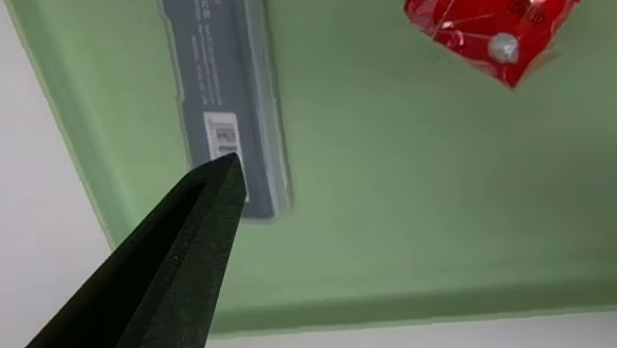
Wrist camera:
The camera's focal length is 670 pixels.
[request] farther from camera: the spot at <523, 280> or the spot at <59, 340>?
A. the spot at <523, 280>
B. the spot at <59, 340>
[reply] A.
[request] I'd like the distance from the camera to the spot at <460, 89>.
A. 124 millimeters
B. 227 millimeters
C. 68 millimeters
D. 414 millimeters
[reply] B.
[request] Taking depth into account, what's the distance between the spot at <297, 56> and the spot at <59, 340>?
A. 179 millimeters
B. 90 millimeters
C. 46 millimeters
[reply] A.
